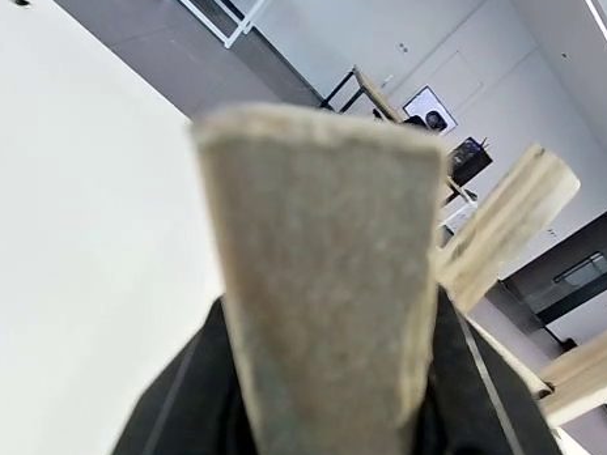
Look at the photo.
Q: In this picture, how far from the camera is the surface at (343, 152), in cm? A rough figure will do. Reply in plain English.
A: The camera sees the surface at (343, 152) at a depth of 5 cm.
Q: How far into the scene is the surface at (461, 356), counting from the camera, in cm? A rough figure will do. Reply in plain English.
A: The surface at (461, 356) has a depth from the camera of 6 cm.
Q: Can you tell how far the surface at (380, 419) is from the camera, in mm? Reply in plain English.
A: Relative to the camera, the surface at (380, 419) sits at a depth of 55 mm.
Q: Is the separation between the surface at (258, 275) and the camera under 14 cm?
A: Yep
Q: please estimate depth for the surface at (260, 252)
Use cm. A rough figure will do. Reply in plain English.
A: The estimated depth of the surface at (260, 252) from the camera is 5 cm.
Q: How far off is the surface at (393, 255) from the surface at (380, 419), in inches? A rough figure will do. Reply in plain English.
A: The distance from the surface at (380, 419) to the surface at (393, 255) is 1 in.
